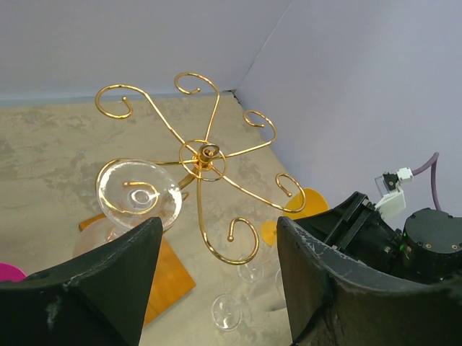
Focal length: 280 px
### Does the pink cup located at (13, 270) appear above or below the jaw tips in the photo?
In the photo, the pink cup located at (13, 270) is below the jaw tips.

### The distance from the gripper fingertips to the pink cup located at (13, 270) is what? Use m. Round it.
0.29m away.

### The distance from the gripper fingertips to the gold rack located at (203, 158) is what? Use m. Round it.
0.17m away.

